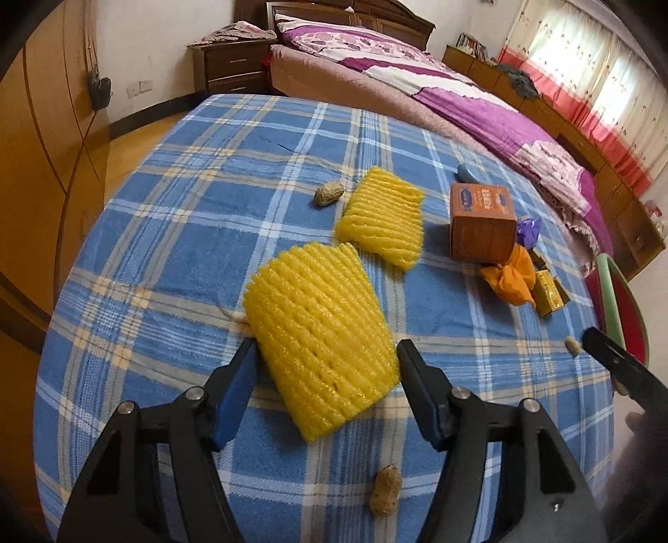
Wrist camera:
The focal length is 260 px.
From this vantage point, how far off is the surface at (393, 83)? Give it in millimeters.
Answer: The estimated depth of the surface at (393, 83) from the camera is 777 mm.
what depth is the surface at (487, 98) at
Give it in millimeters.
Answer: Relative to the camera, the surface at (487, 98) sits at a depth of 1183 mm.
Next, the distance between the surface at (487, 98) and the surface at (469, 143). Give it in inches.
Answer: In the real scene, the surface at (487, 98) and the surface at (469, 143) are separated by 45.4 in, point to point.
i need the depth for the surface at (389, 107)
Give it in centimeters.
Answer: The surface at (389, 107) sits 75.6 cm from the camera.
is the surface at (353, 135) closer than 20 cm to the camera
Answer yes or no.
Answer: no
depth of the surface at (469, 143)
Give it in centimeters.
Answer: The surface at (469, 143) lies at roughly 63.5 cm from the camera.
